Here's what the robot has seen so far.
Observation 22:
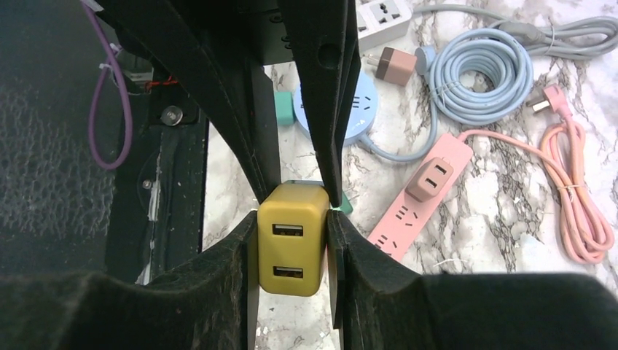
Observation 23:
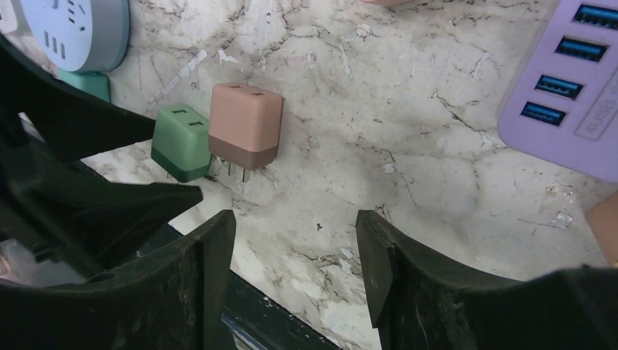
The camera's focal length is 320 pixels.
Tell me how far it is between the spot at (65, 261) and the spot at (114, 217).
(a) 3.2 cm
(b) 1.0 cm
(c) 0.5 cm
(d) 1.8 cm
(a)
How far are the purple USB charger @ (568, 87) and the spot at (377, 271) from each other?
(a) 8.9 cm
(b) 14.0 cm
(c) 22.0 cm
(a)
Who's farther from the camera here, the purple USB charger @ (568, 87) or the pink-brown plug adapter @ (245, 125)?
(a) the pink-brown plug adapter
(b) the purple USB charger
(a)
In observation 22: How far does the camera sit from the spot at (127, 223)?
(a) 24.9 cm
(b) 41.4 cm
(b)
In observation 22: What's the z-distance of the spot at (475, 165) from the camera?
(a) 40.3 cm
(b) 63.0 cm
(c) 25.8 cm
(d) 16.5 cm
(a)
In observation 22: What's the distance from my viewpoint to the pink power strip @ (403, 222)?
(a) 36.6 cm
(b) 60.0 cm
(a)
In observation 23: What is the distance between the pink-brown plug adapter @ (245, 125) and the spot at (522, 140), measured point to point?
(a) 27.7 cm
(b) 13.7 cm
(b)
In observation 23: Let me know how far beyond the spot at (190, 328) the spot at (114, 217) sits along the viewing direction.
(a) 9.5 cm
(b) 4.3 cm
(a)
